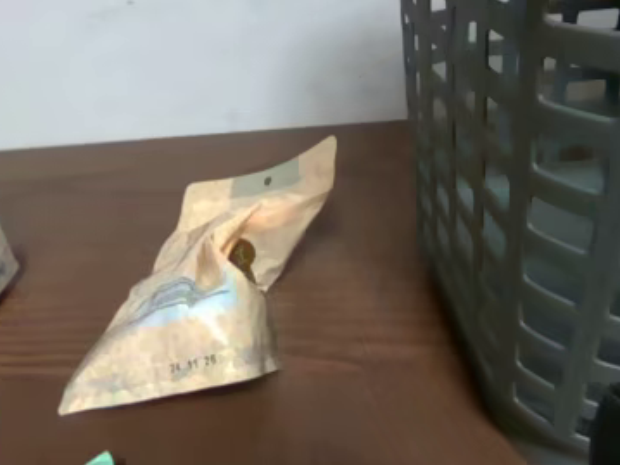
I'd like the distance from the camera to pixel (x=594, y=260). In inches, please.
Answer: 7.4 inches
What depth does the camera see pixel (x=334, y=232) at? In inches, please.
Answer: 17.8 inches
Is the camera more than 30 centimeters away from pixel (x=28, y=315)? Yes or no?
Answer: yes
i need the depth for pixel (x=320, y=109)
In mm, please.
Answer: 622 millimeters
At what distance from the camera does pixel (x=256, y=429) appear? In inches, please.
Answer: 11.7 inches
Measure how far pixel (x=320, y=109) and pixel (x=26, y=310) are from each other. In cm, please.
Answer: 37.2 centimeters
